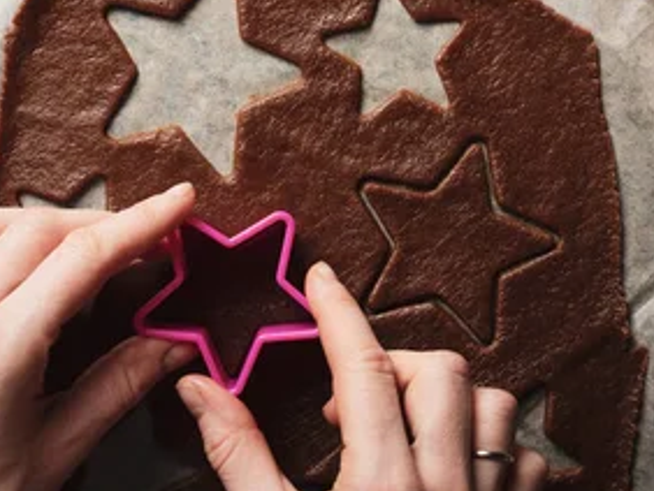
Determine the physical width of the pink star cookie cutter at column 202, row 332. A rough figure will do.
5 cm
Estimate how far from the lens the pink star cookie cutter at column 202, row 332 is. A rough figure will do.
66 cm
